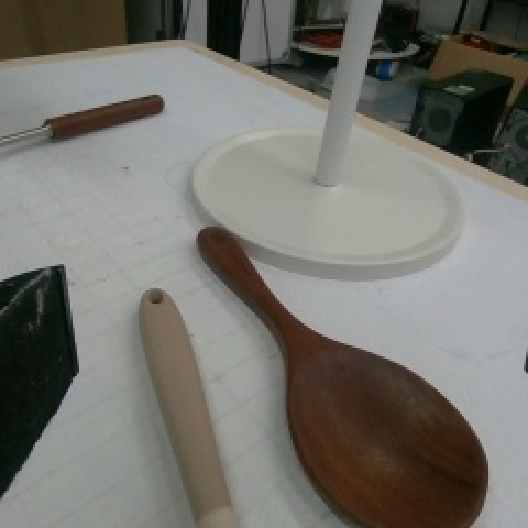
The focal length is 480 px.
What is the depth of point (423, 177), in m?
0.39
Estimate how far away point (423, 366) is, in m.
0.25
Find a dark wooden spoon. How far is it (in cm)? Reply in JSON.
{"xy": [353, 423], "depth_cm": 20.0}
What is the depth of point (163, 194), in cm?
36.3
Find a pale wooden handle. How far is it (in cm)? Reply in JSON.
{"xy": [181, 401], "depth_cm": 20.3}
